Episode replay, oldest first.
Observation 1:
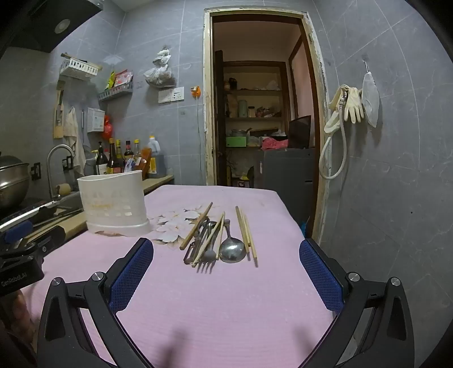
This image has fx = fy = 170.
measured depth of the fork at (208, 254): 27 cm
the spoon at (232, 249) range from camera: 26 cm
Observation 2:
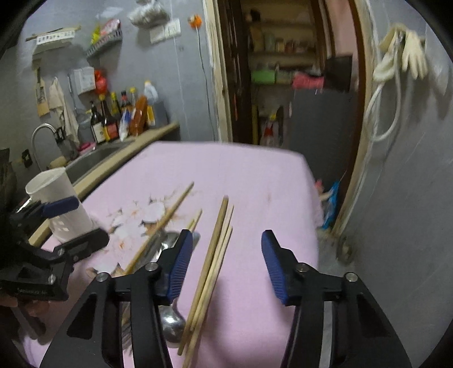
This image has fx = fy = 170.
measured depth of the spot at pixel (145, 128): 78 cm
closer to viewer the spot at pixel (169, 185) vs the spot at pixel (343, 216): the spot at pixel (169, 185)
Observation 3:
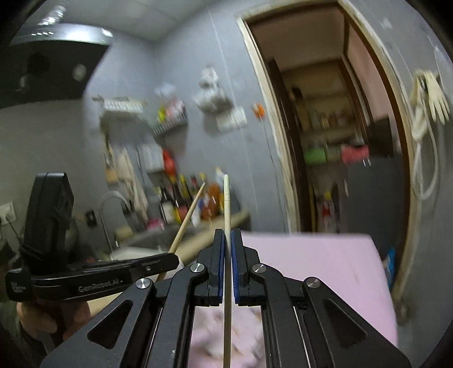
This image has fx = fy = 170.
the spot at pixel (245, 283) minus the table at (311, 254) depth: -30 cm
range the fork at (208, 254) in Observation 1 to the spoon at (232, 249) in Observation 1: 4 cm
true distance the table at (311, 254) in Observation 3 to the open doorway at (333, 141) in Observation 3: 179 cm
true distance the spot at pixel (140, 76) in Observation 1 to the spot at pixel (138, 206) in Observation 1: 107 cm
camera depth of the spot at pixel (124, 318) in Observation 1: 13 cm
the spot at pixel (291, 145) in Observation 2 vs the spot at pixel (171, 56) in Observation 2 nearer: the spot at pixel (171, 56) in Observation 2
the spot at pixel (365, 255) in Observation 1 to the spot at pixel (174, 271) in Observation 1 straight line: 90 cm
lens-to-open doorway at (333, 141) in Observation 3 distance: 166 cm
